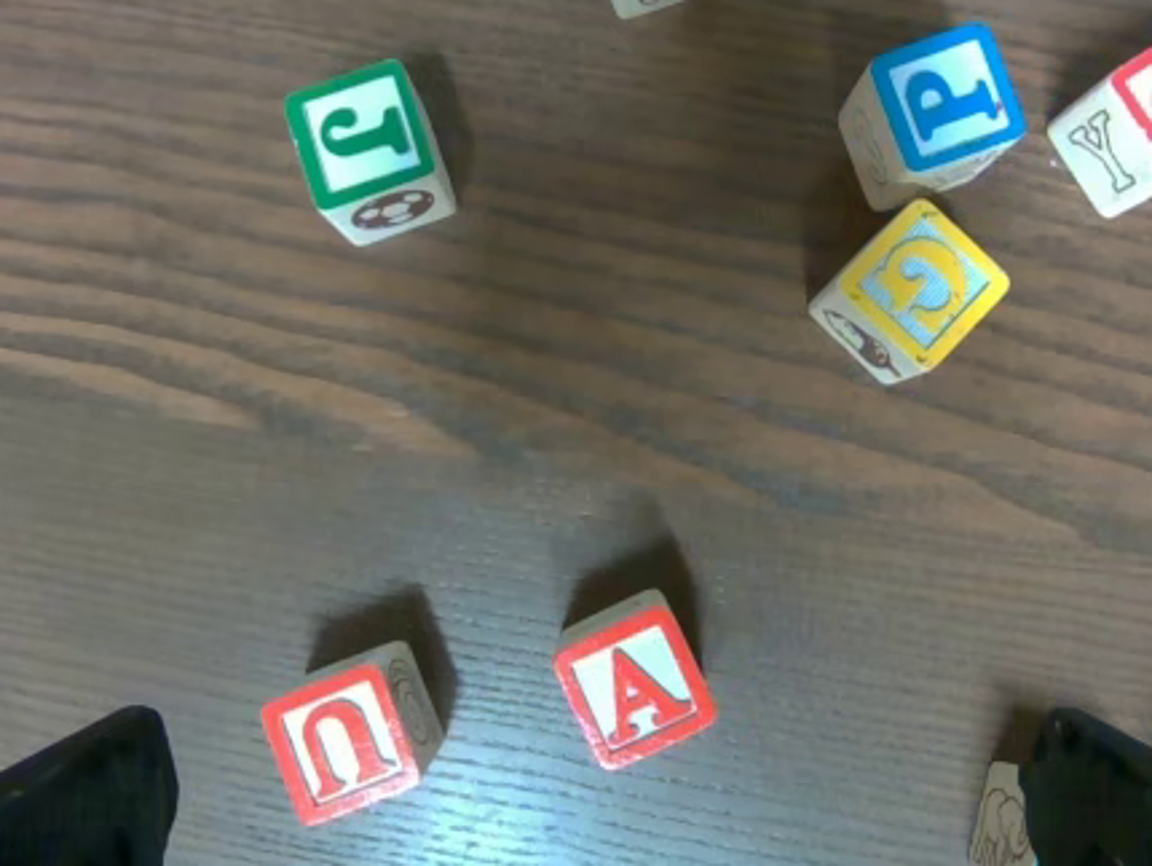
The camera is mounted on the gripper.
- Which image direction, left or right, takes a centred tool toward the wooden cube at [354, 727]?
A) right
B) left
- B
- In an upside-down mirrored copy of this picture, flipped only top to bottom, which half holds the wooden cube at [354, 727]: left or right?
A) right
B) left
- B
